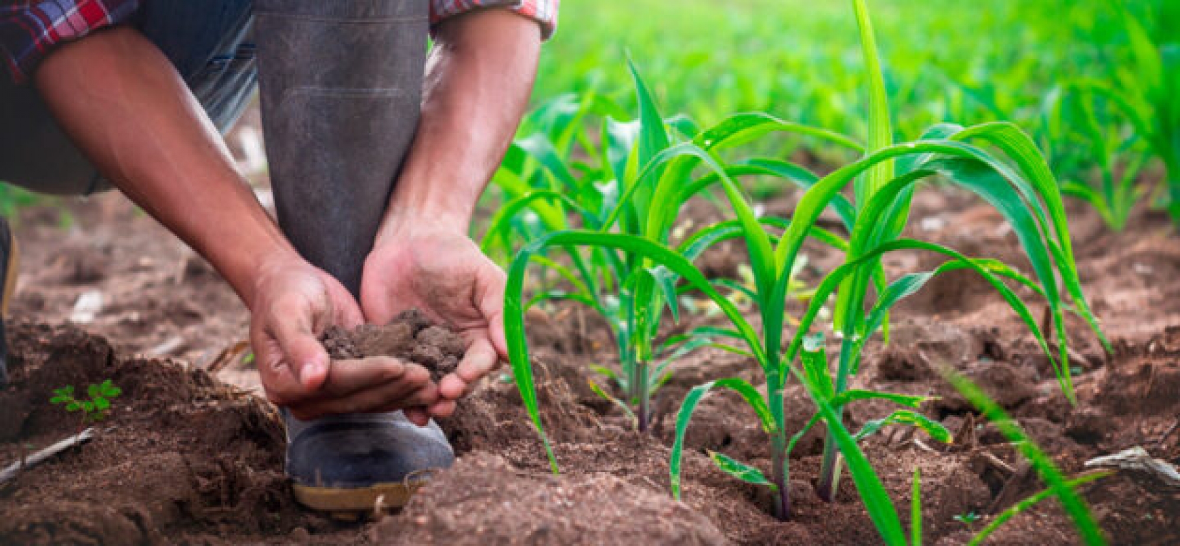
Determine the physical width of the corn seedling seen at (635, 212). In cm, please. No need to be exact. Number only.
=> 27
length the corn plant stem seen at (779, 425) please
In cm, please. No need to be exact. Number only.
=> 14
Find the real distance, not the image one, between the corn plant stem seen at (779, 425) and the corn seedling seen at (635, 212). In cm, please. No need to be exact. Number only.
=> 23
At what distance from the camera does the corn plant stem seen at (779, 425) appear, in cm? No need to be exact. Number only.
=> 104
